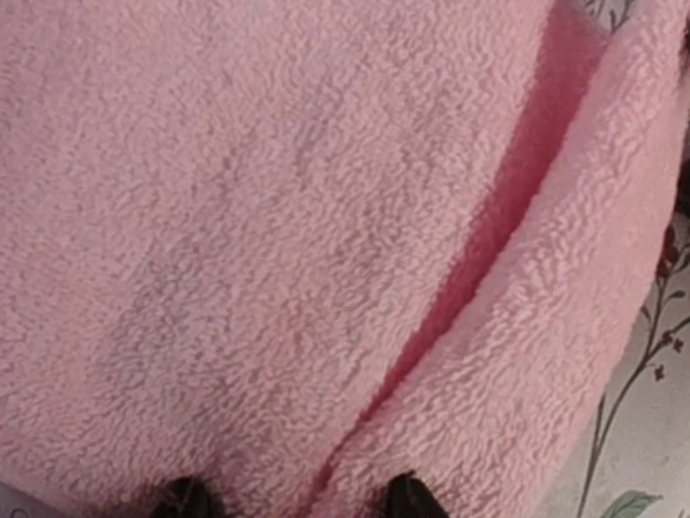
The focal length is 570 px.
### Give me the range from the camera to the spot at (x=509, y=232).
Roughly 10.6 centimeters.

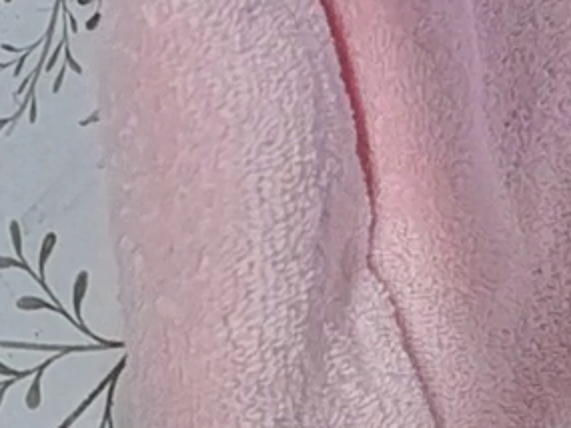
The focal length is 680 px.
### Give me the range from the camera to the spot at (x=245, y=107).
Roughly 11.0 centimeters.

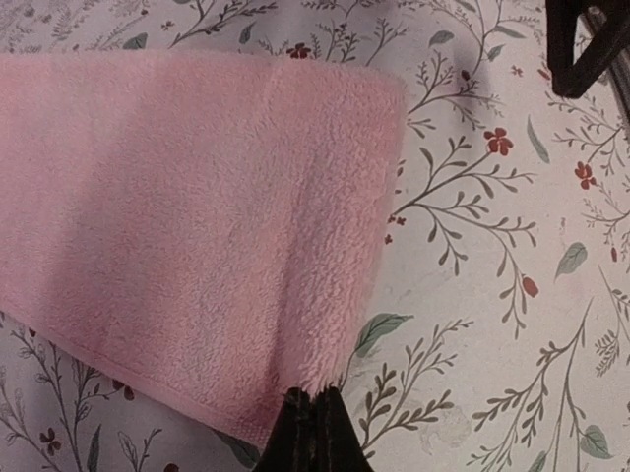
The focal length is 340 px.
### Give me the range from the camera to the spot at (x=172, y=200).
Roughly 13.0 centimeters.

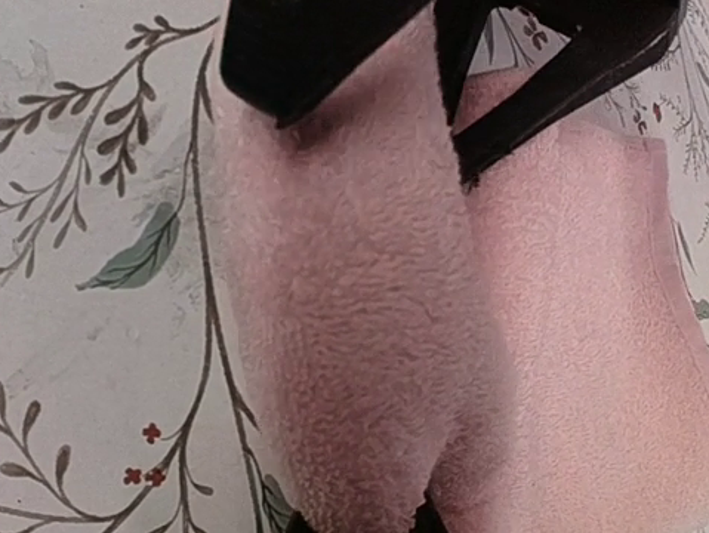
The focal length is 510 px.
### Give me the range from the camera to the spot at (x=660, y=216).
Roughly 19.4 centimeters.

